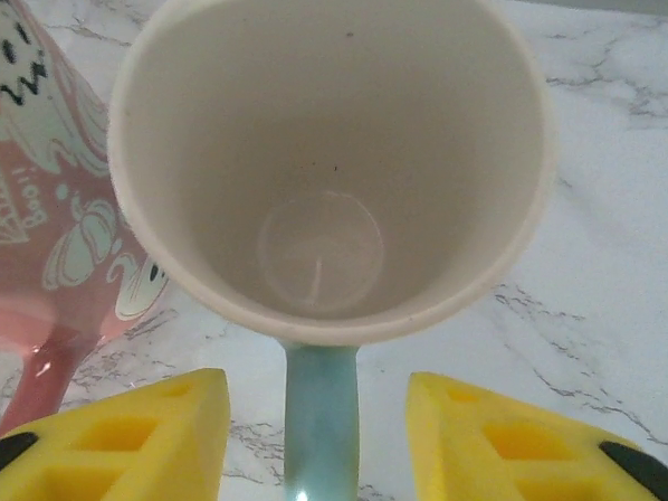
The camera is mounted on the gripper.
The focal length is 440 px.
Where should a robot be, right or left of the pink faceted mug at (x=56, y=275), to push it away from the side edge of the picture it's nearest?
Left.
If the image were cropped to keep only x >= width / 2, would the pink faceted mug at (x=56, y=275) be cut out?
Yes.
